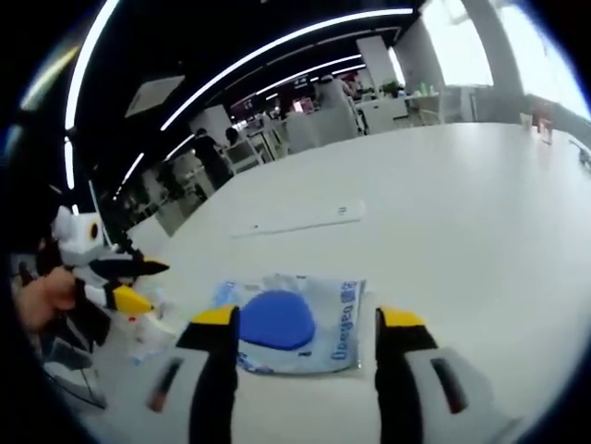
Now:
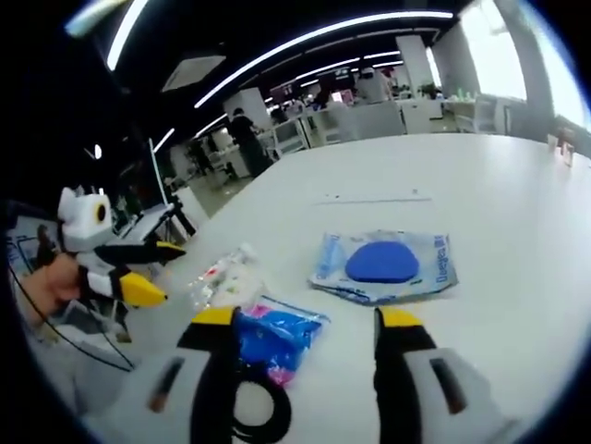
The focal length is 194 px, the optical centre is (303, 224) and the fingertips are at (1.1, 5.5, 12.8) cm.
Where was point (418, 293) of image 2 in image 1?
[303, 370]
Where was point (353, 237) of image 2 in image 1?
[247, 284]
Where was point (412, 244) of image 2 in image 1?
[311, 296]
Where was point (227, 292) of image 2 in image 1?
[138, 342]
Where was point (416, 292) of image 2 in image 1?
[300, 368]
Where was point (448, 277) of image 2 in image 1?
[347, 355]
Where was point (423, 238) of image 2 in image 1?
[328, 286]
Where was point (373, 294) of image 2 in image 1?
[255, 360]
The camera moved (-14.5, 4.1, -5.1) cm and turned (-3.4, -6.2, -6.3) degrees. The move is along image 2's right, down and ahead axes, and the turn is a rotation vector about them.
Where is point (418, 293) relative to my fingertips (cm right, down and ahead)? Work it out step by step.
In image 1: (303, 370)
Lens distortion: too large to triangulate
Depth by eye ≈ 20.3 cm
Right of the camera ≈ 14.5 cm
Down from the camera ≈ 8.7 cm
Offset = (right, down, depth) − fingertips = (14.5, 8.7, 20.3) − (1.1, 5.5, 12.8) = (13.4, 3.2, 7.5) cm
Would closing now pinch that exact spot? no
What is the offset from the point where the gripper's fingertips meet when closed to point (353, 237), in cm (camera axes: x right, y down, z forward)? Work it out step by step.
In image 1: (247, 284)
Lens distortion: small
Without the rotation = (247, 284) rotated by (3.4, 6.2, 6.3) degrees = (264, 265)
Disparity in x = 264 − 353 = -89 px
Pixels from centre = 264 − 303 = -39 px
Depth = (focal length × move right − pixels from centre × move ahead) ÷ disparity = (194 × (-14.5) − (-39) × (-5.1)) ÷ (-89) = (-2813 − 198.9) ÷ (-89) = -3011.9 ÷ (-89) = 33.8 cm
Right of the camera = (x − centre x) × depth ÷ focal length = (353 − 303) × 33.8 ÷ 194 = 8.7 cm
Down from the camera = (y − centre y) × depth ÷ focal length = (237 − 224) × 33.8 ÷ 194 = 2.3 cm
Offset = (right, down, depth) − fingertips = (8.7, 2.3, 33.8) − (1.1, 5.5, 12.8) = (7.6, -3.2, 21.0) cm
Would closing now pinch that exact spot? no
